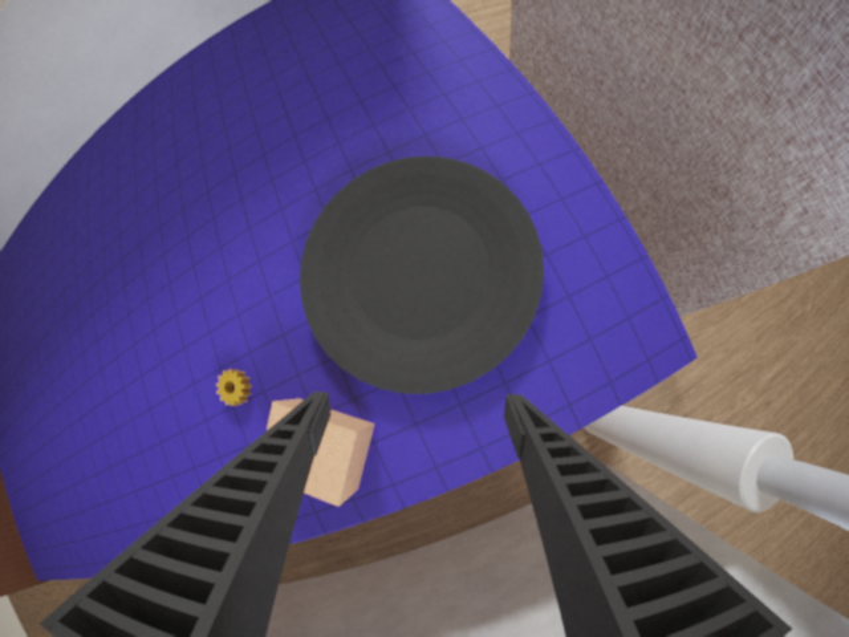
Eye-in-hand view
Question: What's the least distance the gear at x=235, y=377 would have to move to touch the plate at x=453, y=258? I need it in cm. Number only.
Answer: 9.9

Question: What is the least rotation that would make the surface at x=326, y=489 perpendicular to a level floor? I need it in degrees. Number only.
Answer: 90

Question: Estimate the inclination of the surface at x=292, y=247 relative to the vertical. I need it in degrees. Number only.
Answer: 90

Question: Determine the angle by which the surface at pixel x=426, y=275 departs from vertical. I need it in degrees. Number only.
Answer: 90

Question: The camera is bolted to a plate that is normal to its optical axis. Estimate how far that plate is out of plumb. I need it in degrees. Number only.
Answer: 78

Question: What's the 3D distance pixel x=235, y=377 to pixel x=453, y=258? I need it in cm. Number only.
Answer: 26.0

